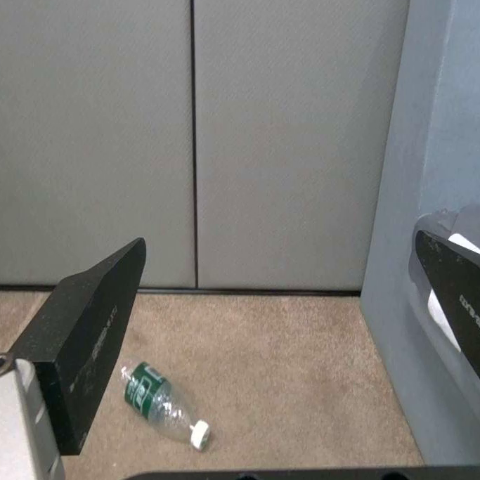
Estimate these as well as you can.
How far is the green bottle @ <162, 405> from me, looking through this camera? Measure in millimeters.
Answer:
554mm.
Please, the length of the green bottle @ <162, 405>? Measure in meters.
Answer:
0.205m.
